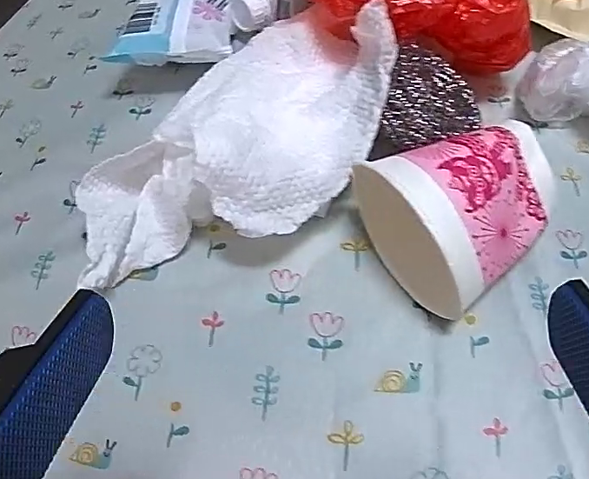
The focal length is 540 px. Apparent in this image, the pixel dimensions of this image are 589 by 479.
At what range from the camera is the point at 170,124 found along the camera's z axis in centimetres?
25.6

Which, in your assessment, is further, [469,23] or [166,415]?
[469,23]

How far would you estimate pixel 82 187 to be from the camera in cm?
25.3

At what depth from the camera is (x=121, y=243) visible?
0.253m

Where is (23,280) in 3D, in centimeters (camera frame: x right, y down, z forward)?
(-14.6, 2.8, 26.4)

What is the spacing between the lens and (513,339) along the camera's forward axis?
0.765 feet

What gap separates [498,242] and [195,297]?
5.64 inches

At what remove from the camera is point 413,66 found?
0.275m

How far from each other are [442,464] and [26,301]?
0.214 m

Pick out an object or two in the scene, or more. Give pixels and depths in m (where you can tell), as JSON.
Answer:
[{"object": "blue wrapper", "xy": [175, 24], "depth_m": 0.317}, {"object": "pink paper cup", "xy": [455, 220], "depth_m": 0.216}, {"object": "steel scourer", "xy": [429, 97], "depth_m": 0.265}, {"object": "white paper towel", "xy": [255, 149], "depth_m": 0.246}, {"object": "clear plastic bag", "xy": [585, 81]}, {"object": "flowered table", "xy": [324, 436], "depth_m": 0.216}]

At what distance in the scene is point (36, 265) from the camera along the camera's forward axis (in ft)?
0.885

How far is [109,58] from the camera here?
0.314 meters

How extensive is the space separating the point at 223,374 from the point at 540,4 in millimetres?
330

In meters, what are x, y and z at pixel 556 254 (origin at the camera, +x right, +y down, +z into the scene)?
(0.135, 0.012, 0.256)

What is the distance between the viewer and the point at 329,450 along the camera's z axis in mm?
213

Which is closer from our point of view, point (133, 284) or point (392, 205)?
point (392, 205)

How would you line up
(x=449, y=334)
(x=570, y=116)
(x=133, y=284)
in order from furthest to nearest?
(x=570, y=116), (x=133, y=284), (x=449, y=334)

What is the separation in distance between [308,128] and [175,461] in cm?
17.0
